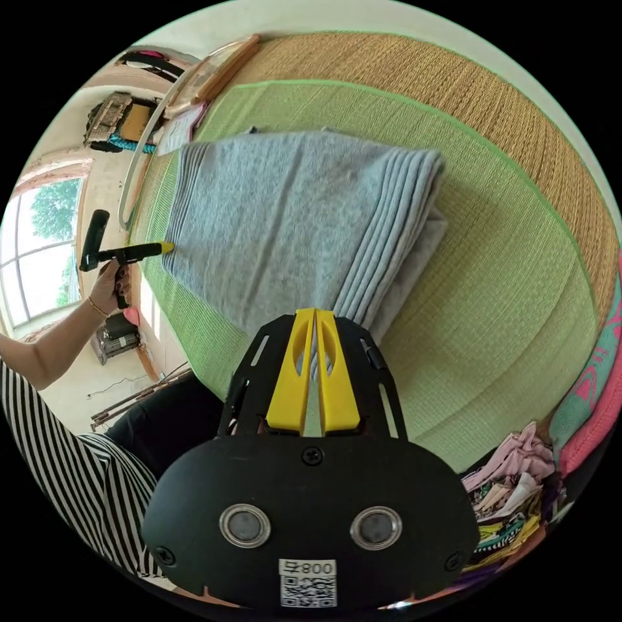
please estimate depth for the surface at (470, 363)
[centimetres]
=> 20.6 centimetres.
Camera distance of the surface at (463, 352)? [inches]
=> 8.2 inches.
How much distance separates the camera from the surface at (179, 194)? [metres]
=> 0.304 metres.
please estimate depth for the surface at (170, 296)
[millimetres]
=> 482 millimetres.
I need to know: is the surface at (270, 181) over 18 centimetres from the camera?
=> Yes.
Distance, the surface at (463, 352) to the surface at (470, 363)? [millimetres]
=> 23 millimetres.
